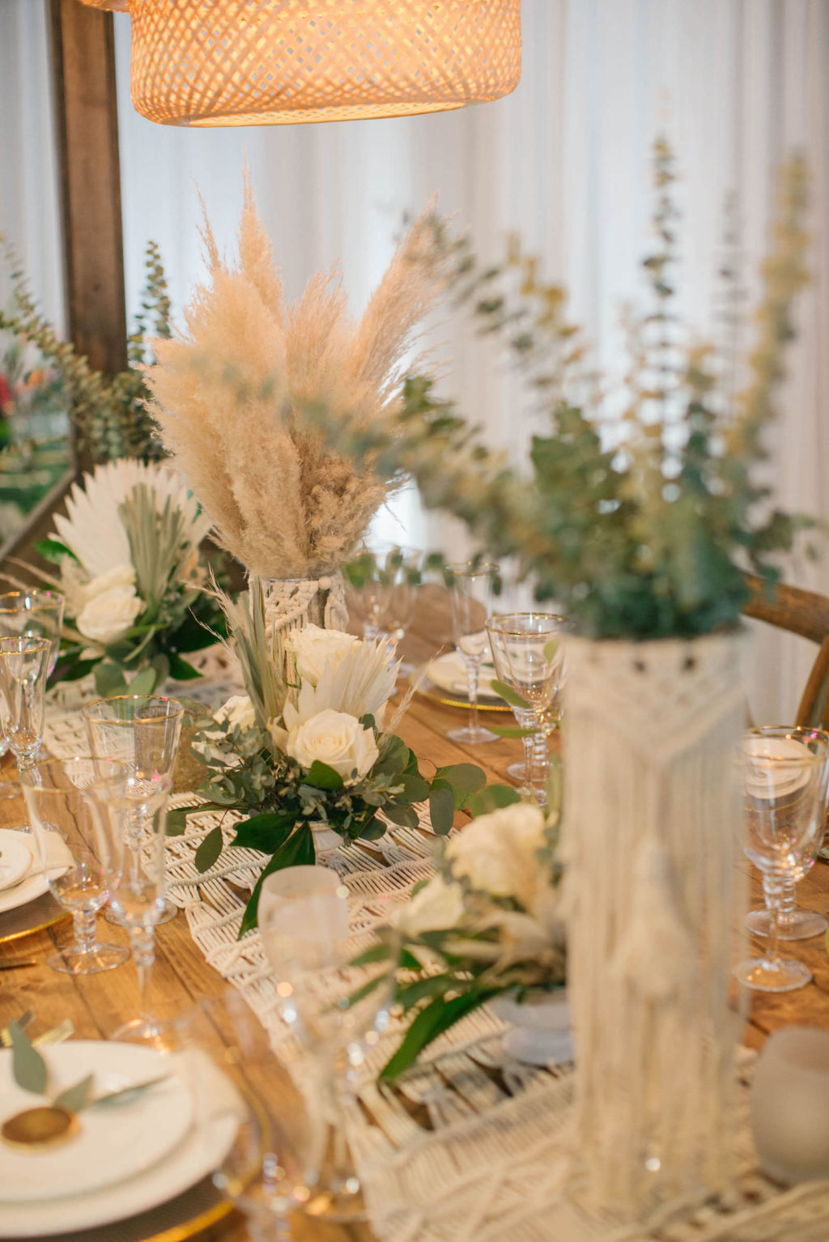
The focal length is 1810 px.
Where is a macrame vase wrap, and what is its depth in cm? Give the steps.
Position in the image: (652, 913)
Edge pixels: (652, 644), (652, 1201)
Span in the image = 1201 - 644 = 557 px
True span ≈ 40.4 cm
Distance from the camera = focal length · true span / span in the image = 1810 · 40.4 / 557 = 131.3 cm
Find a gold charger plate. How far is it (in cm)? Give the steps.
Position in the image: (447, 697)
Edge pixels: (409, 679), (510, 714)
Span in the image = √((510 - 409)² + (714 - 679)²) = 107 px
True span ≈ 15.1 cm
Distance from the camera = focal length · true span / span in the image = 1810 · 15.1 / 107 = 255.4 cm
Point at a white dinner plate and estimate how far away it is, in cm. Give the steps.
Position in the image: (457, 676)
Edge pixels: (427, 665), (503, 700)
Span in the image = √((503 - 427)² + (700 - 665)²) = 84 px
True span ≈ 12.0 cm
Distance from the camera = focal length · true span / span in the image = 1810 · 12.0 / 84 = 258.6 cm
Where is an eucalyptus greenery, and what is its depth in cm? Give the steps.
Position in the image: (602, 465)
Edge pixels: (330, 435), (762, 442)
Span in the image = √((762 - 330)² + (442 - 435)²) = 432 px
True span ≈ 31.1 cm
Distance from the camera = focal length · true span / span in the image = 1810 · 31.1 / 432 = 130.3 cm
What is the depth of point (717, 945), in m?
1.325
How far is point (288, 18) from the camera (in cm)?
195.6
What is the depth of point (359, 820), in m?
1.857
